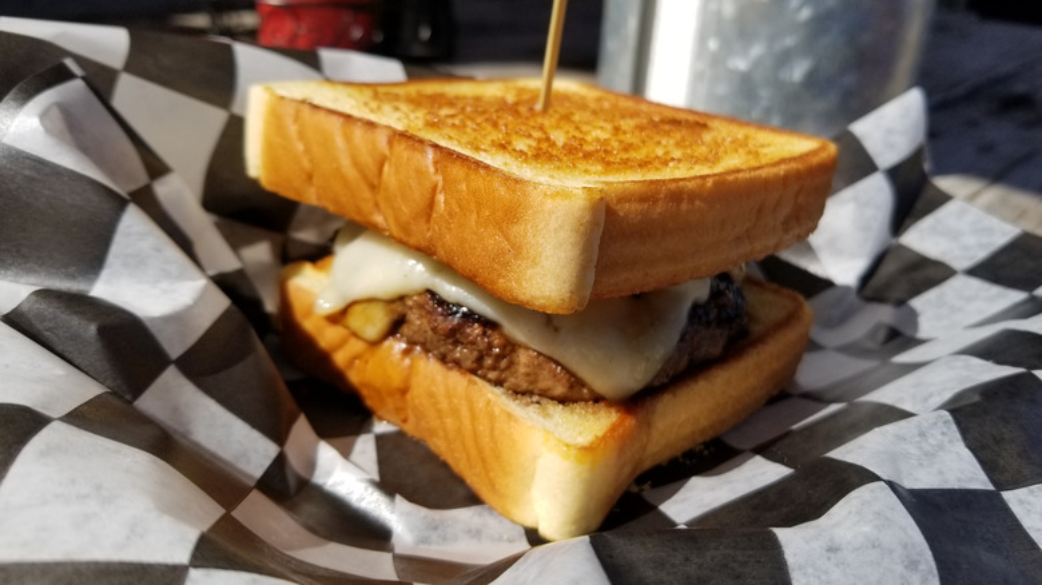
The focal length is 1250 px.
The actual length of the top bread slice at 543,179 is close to 15 centimetres.
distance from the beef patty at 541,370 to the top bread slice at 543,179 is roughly 5 centimetres
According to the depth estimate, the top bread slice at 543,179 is 29 centimetres from the camera.
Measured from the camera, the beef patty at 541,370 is 31 centimetres away.
